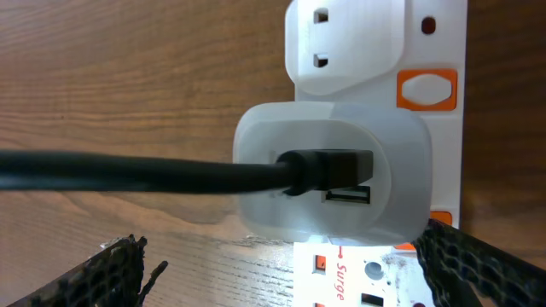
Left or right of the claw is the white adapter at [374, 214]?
Right
